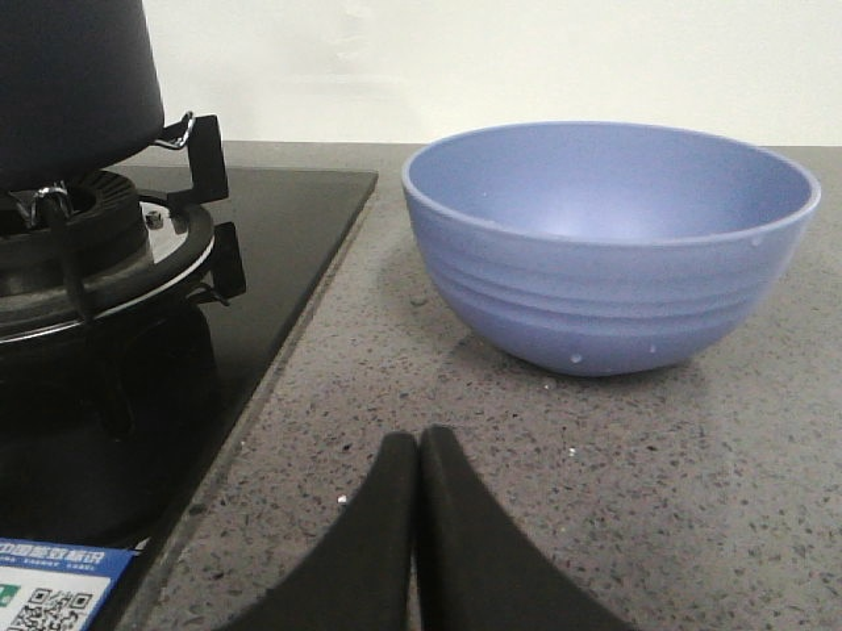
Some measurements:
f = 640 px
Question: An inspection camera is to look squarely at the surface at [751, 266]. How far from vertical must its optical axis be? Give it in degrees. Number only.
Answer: 81

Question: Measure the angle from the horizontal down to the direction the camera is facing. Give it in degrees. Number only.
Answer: 30

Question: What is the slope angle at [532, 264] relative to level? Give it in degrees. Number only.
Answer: 78

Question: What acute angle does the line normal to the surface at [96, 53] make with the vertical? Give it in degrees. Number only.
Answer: 88

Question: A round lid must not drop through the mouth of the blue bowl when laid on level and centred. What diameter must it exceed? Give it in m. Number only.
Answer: 0.14

